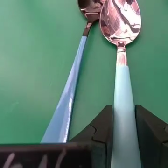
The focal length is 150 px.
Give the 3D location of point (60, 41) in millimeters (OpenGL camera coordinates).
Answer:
(-20, 36, -134)

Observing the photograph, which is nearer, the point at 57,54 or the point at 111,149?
the point at 111,149

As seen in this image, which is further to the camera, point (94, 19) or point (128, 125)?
point (94, 19)

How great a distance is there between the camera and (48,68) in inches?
4.83

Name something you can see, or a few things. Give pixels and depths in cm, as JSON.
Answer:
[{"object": "teal handle", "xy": [122, 100], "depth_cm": 9.0}]

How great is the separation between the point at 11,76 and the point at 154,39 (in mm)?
116

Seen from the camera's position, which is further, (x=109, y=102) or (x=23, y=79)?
(x=23, y=79)

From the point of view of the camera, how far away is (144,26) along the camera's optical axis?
124mm

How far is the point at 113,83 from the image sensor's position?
0.345 feet

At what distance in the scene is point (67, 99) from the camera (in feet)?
0.35

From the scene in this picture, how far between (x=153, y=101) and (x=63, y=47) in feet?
0.27

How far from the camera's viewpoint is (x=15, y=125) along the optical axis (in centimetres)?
10.7

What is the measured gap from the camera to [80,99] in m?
0.11

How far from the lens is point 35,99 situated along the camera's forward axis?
0.11 metres

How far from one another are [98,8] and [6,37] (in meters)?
0.08

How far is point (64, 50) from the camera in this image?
12.9 cm

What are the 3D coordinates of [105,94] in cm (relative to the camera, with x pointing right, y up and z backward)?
(1.5, -0.7, -10.4)
